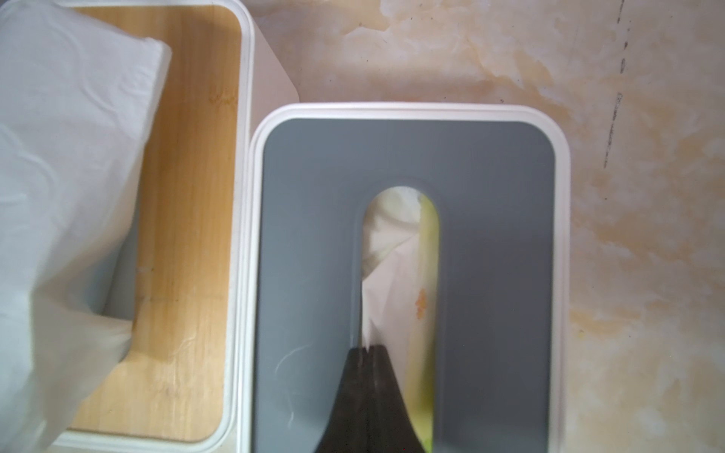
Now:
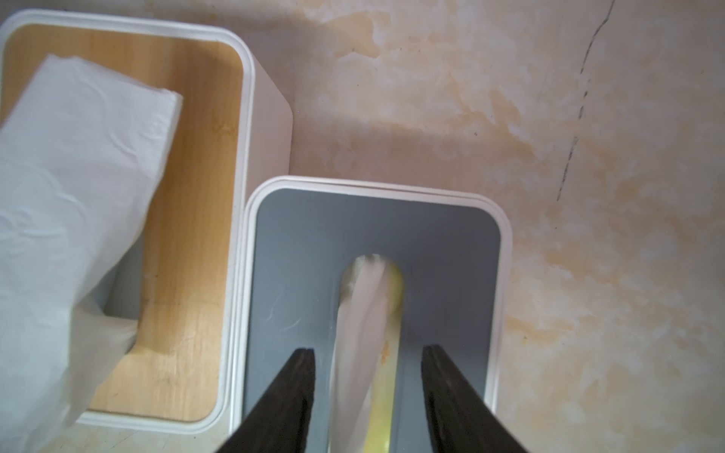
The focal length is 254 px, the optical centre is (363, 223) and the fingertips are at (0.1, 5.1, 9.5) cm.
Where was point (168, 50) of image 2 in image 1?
[161, 19]
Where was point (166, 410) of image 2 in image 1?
[165, 428]
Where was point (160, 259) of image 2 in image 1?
[156, 249]
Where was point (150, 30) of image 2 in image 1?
[143, 2]
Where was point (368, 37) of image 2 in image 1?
[376, 9]
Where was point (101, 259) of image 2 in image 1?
[71, 232]
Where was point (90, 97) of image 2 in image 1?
[61, 45]
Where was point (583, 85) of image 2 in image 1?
[621, 35]
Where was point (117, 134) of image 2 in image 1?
[93, 88]
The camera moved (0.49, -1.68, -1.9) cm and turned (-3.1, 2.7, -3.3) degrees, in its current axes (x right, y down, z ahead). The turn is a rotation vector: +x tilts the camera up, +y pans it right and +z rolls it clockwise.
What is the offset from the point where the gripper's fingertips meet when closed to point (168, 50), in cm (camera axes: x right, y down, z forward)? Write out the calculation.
Same point in image 1: (161, 19)
Lens distortion: small
Corrected for the turn = (161, 19) rotated by (3.1, -2.7, 3.3) degrees = (144, -27)
Disparity in y = -27 - 50 = -77 px
Pixels from centre = -27 - 223 = -250 px
Depth = (focal length * move down - pixels from centre * move ahead) / disparity = (254 * (-1.68) - (-250) * (-1.9)) / (-77) = (-426.72 - 475) / (-77) = -901.72 / (-77) = 11.7 cm
Right of the camera ≈ -9.1 cm
Down from the camera ≈ -7.4 cm
Offset = (right, down, depth) - fingertips = (-9.1, -7.4, 11.7) - (0.1, 5.1, 9.5) = (-9.2, -12.5, 2.2) cm
Between the fingers? no
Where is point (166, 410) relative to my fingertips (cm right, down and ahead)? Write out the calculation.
Same point in image 1: (165, 428)
Lens distortion: small
Corrected for the turn = (165, 428) rotated by (3.1, -2.7, 3.3) degrees = (142, 402)
Disparity in x = 142 - 166 = -24 px
Pixels from centre = 142 - 363 = -221 px
Depth = (focal length * move right - pixels from centre * move ahead) / disparity = (254 * 0.49 - (-221) * (-1.9)) / (-24) = (124.46 - 419.9) / (-24) = -295.44 / (-24) = 12.3 cm
Right of the camera ≈ -9.6 cm
Down from the camera ≈ 8.5 cm
Offset = (right, down, depth) - fingertips = (-9.6, 8.5, 12.3) - (0.1, 5.1, 9.5) = (-9.7, 3.4, 2.8) cm
Between the fingers? no
